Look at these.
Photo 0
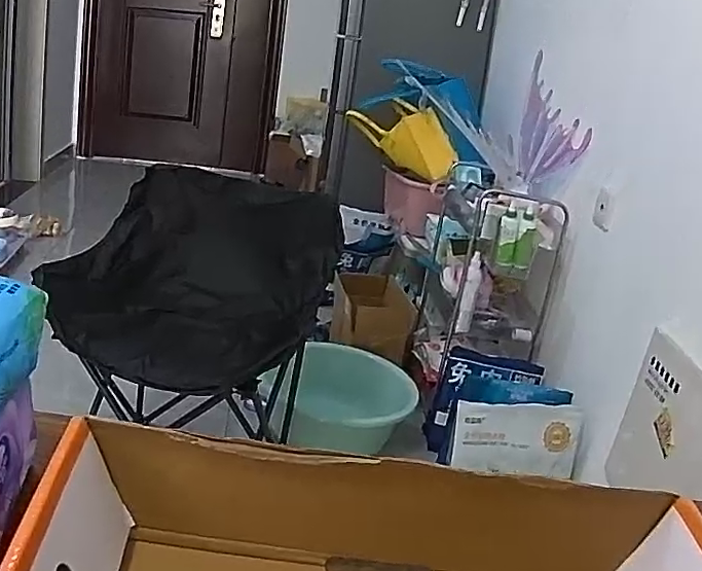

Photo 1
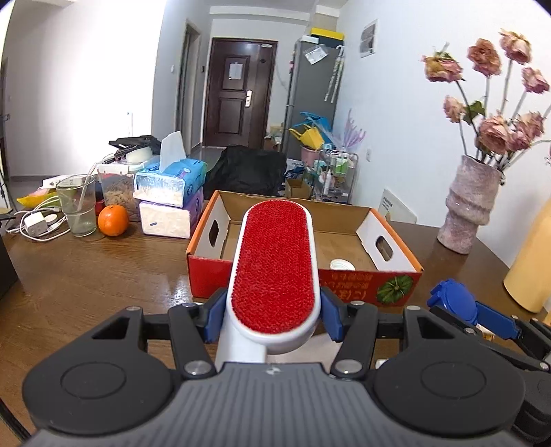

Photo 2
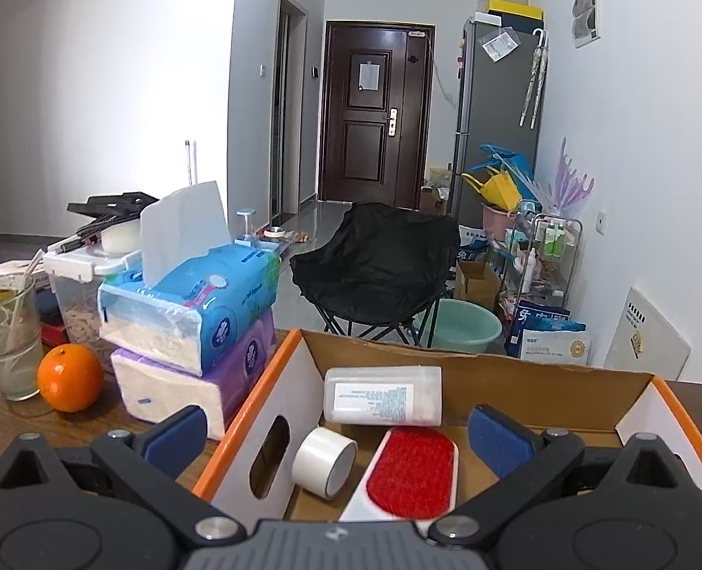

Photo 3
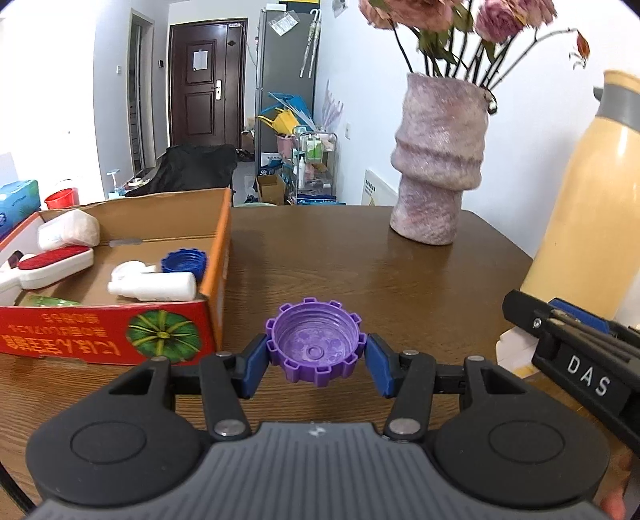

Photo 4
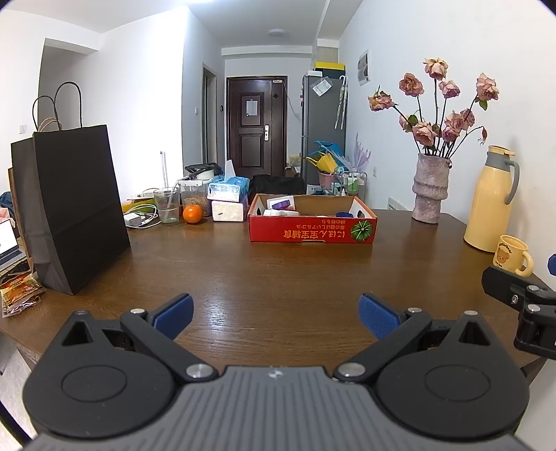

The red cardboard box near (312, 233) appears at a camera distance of 64cm.
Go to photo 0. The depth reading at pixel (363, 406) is 190cm.
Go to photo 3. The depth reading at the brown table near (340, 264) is 36cm.
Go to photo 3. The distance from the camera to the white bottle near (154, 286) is 26cm.
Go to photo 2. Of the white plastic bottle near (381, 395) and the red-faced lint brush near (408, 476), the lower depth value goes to the red-faced lint brush.
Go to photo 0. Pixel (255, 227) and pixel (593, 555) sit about 126cm from each other.
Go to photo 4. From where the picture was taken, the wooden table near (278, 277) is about 50cm away.
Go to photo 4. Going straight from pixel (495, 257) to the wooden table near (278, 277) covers 58cm.
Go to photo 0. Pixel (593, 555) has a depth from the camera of 39cm.
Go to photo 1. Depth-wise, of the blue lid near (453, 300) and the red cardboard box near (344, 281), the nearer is the blue lid.
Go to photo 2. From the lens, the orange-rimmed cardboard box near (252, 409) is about 23cm away.
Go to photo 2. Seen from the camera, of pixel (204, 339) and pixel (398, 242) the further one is pixel (398, 242).
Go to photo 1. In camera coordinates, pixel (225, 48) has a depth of 364cm.
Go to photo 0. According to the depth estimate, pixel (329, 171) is 298cm from the camera.
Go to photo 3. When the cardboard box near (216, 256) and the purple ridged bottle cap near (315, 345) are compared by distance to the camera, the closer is the purple ridged bottle cap.
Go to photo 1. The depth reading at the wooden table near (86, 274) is 32cm.
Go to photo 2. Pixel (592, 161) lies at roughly 158cm from the camera.
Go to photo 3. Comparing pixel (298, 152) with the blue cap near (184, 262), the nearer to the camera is the blue cap near (184, 262).
